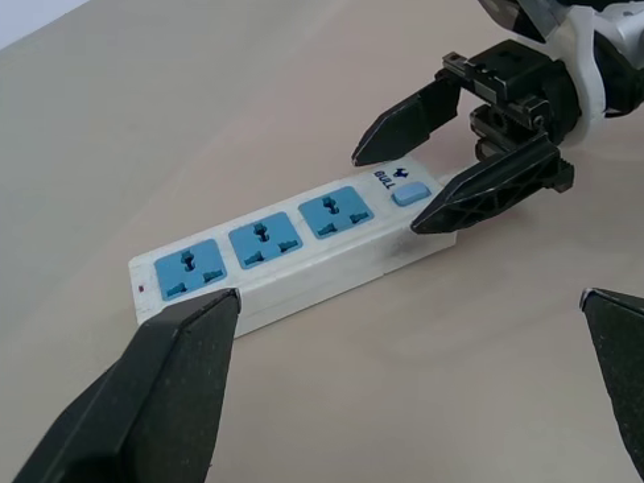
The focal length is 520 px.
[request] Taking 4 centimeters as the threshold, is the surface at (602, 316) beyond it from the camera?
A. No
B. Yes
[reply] B.
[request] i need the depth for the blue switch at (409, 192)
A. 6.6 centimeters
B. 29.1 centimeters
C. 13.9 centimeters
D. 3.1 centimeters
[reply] B.
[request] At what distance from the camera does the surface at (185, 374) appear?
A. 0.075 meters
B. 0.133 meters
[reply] A.
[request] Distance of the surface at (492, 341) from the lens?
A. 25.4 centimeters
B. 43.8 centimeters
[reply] A.
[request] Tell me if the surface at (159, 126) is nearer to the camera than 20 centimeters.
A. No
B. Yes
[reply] A.
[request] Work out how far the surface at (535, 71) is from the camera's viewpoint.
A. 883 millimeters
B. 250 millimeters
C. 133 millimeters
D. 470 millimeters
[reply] B.
